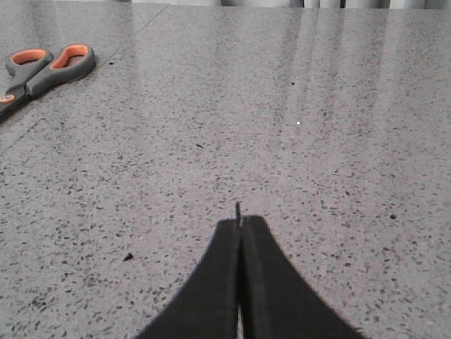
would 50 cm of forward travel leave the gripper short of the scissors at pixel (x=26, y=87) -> no
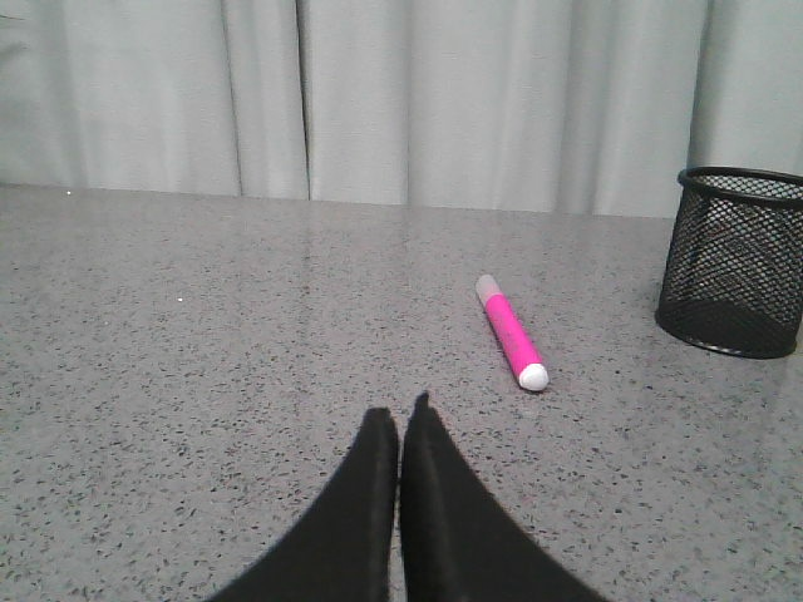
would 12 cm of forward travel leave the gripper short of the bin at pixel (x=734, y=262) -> yes
